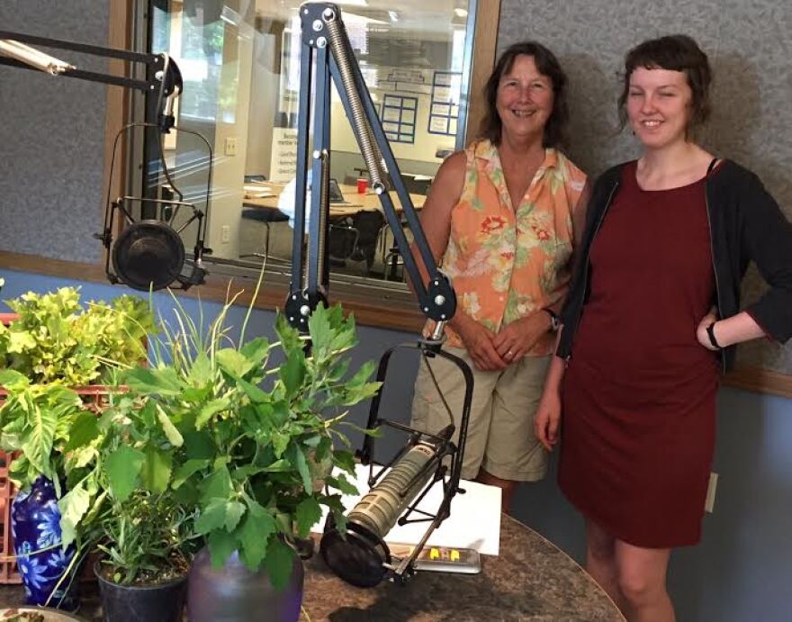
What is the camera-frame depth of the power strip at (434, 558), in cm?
120.8
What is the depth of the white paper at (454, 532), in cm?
134.7
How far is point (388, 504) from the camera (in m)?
1.057
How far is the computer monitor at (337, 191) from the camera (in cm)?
261.9
